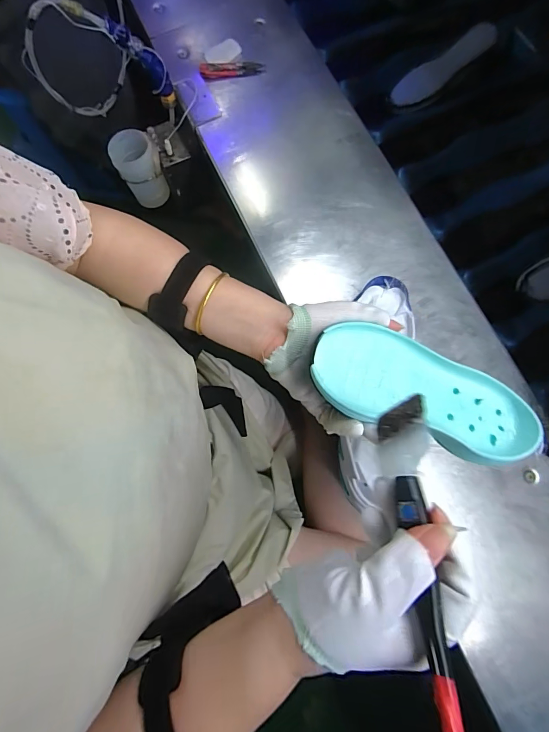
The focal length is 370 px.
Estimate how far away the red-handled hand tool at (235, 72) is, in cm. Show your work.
Opposite edges: (199, 71), (264, 69)
True size across the line of sight ≈ 10.6 cm
Apparent size = sqrt((264 - 199)^2 + (71 - 69)^2) = 65 px
Distance = focal length * true size / apparent size = 370 * 10.6 / 65 = 60.3 cm
